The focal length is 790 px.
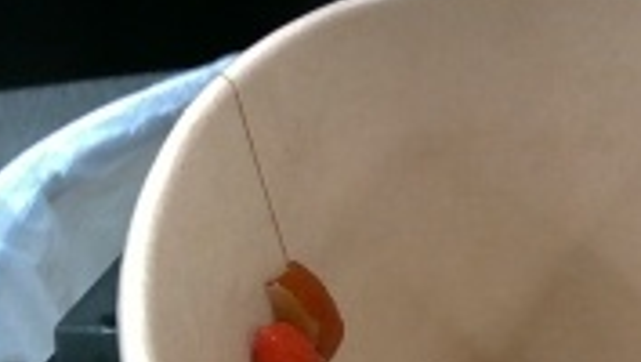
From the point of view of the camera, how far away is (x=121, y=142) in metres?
0.20

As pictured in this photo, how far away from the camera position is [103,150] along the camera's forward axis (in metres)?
0.20

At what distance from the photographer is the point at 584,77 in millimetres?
104

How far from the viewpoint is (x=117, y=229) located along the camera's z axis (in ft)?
0.71

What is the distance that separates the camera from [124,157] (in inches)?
8.08

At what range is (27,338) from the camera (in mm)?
171
